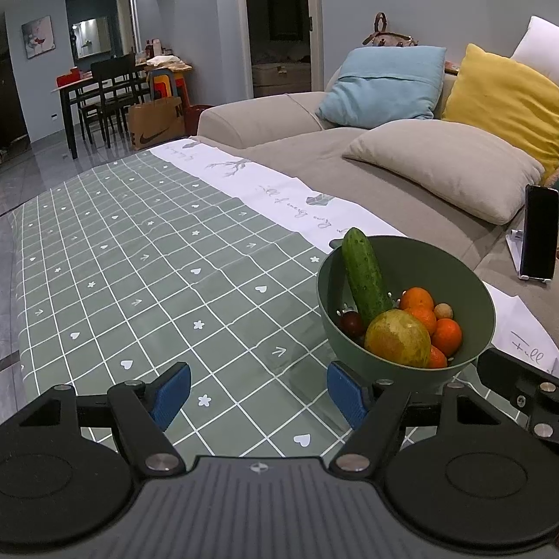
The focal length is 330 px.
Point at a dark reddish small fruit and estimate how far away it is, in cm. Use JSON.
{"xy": [347, 319], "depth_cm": 34.6}
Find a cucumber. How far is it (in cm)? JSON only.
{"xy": [364, 273], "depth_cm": 32.7}
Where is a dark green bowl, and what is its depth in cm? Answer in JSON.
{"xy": [407, 262], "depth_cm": 37.8}
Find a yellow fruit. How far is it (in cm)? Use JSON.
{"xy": [395, 336], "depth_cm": 25.9}
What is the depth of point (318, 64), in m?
2.364
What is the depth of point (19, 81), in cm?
284.8
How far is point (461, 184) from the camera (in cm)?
52.2
